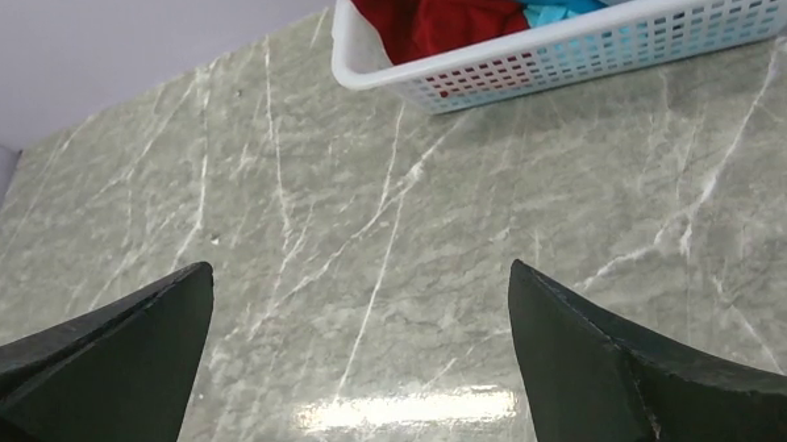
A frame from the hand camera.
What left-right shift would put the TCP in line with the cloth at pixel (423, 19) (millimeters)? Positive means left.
-43
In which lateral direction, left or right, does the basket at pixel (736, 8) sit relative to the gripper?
right
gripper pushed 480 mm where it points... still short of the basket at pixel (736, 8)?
No
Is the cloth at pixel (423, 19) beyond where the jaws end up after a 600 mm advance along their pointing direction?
No
